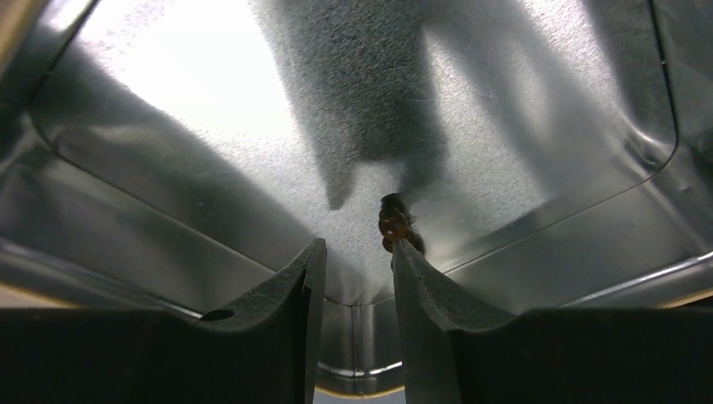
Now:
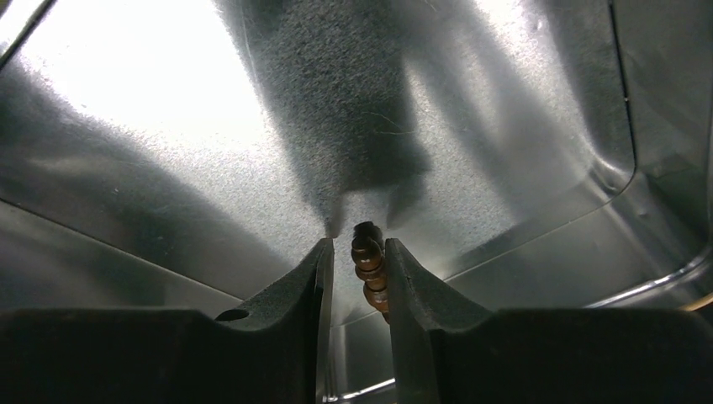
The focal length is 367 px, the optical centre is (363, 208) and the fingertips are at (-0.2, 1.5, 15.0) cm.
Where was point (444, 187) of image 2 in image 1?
[470, 158]
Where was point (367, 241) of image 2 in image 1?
[395, 212]
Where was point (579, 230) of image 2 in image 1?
[616, 208]
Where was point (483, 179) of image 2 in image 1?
[510, 150]
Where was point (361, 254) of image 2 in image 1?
[388, 225]
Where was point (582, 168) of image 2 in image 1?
[616, 140]
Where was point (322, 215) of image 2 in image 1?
[350, 185]
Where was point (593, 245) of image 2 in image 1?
[630, 223]
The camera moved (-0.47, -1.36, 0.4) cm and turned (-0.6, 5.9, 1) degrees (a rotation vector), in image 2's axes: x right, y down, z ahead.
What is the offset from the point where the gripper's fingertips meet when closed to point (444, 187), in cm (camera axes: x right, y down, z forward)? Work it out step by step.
Same point in image 1: (470, 158)
Lens distortion: small
Without the rotation = (470, 158) rotated by (0.6, -5.9, -1) degrees = (429, 154)
Disparity in y = 154 - 187 = -33 px
Pixels from centre = 154 - 208 = -54 px
Depth = (focal length * move down - pixels from centre * move ahead) / disparity = (367 * (-1.36) - (-54) * 0.4) / (-33) = (-499.12 - (-21.6)) / (-33) = -477.52 / (-33) = 14.5 cm
Right of the camera = (x - centre x) * depth / focal length = (444 - 363) * 14.5 / 367 = 3.2 cm
Down from the camera = (y - centre y) * depth / focal length = (187 - 208) * 14.5 / 367 = -0.8 cm
From the fingertips = (right, down, depth) - fingertips = (3.2, -0.8, 14.5) - (-0.2, 1.5, 15.0) = (3.4, -2.3, -0.5) cm
Would closing now pinch that exact spot? no
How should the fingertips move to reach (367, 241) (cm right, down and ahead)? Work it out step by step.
Same point in image 1: (395, 212)
Lens distortion: small
Without the rotation = (395, 212) rotated by (0.6, -5.9, -1) degrees = (357, 208)
Disparity in y = 208 - 241 = -33 px
Pixels from centre = 208 - 208 = 0 px
Depth = (focal length * move down - pixels from centre * move ahead) / disparity = (367 * (-1.36) - 0 * 0.4) / (-33) = (-499.12 - 0) / (-33) = -499.12 / (-33) = 15.1 cm
Right of the camera = (x - centre x) * depth / focal length = (367 - 363) * 15.1 / 367 = 0.2 cm
Down from the camera = (y - centre y) * depth / focal length = (241 - 208) * 15.1 / 367 = 1.4 cm
From the fingertips = (right, down, depth) - fingertips = (0.2, 1.4, 15.1) - (-0.2, 1.5, 15.0) = (0.4, -0.1, 0.1) cm
Would closing now pinch that exact spot? yes
